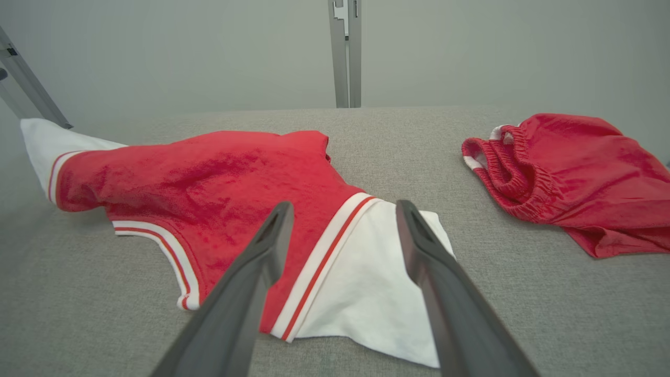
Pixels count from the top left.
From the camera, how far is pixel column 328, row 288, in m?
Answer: 0.186 m
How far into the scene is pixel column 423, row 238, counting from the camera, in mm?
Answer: 85 mm
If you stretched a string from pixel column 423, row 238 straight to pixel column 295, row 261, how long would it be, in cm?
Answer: 13.1 cm
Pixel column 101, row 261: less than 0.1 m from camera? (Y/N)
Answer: N
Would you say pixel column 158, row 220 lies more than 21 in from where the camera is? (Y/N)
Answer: N
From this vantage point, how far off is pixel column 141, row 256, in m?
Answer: 0.238 m
